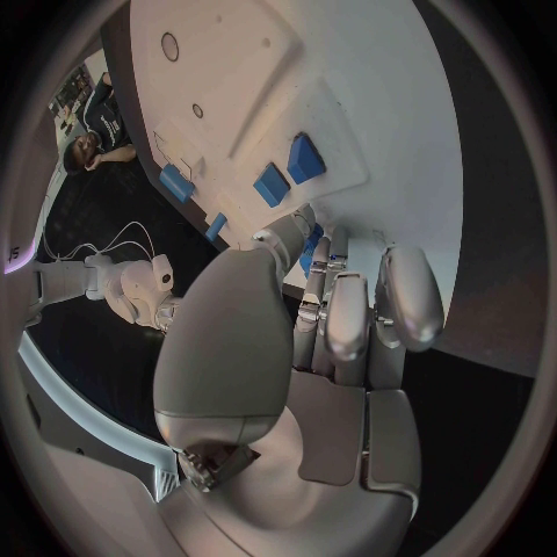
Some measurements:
Q: How far does the point at (366,183) lie from the point of view of this shot?
A: approximately 8.1 centimetres
Q: Camera-to-point at (245,120) range?
A: approximately 8.4 centimetres
Q: Tell me how far it is between the point at (245,120) and the point at (325,136).
A: approximately 5.6 centimetres
